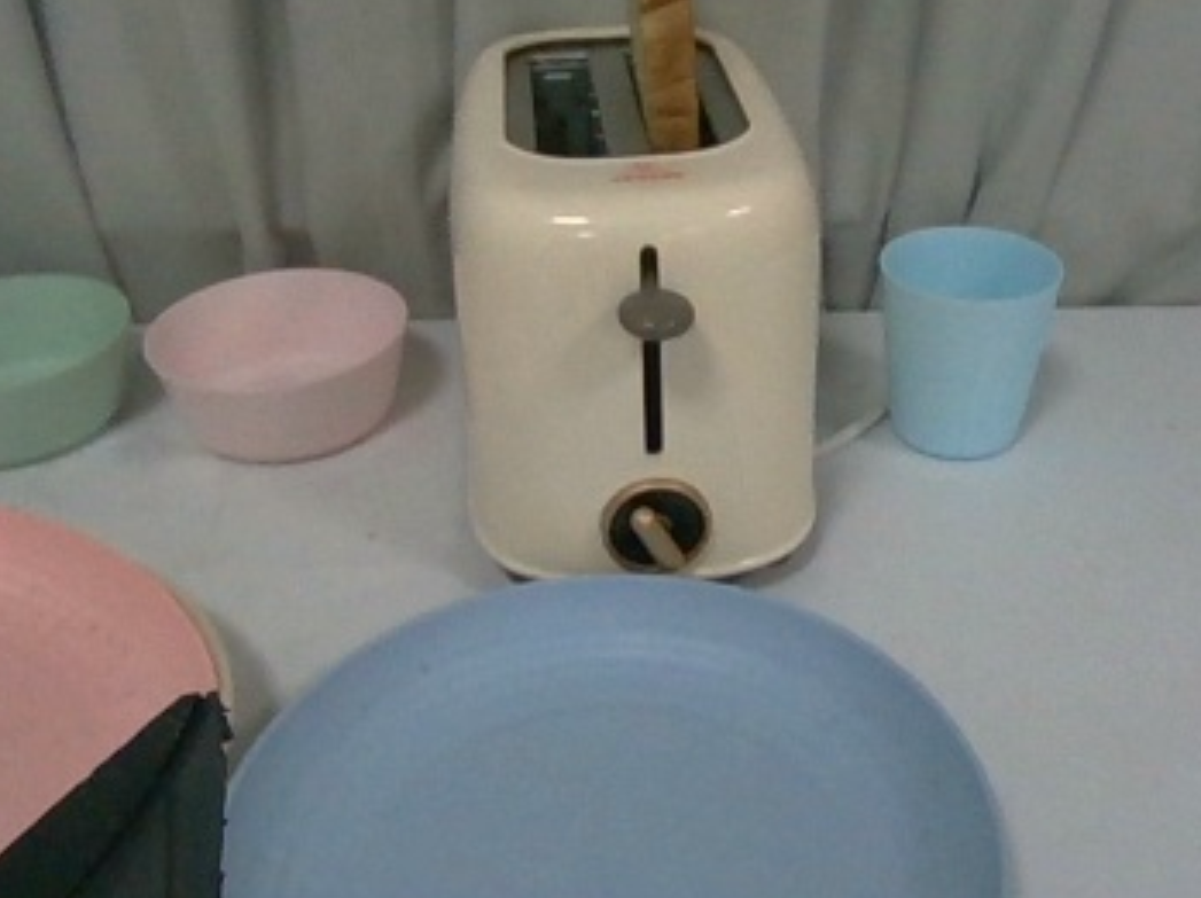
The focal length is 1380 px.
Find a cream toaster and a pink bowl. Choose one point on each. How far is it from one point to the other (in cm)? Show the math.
Cream toaster: pixel (634, 283), depth ~ 45.6 cm
Pink bowl: pixel (314, 397), depth ~ 60.4 cm
Gap across the image ~ 14.4 cm
Depth gap = 60.4 - 45.6 = 14.8 cm
Total distance = sqrt(gap across the image**2 + depth gap**2) = sqrt(14.4**2 + 14.8**2) = 20.6 cm
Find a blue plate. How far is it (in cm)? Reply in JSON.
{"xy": [621, 868], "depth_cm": 41.3}
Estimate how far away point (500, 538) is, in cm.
52.2
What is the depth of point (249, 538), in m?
0.573
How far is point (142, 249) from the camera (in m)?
0.705
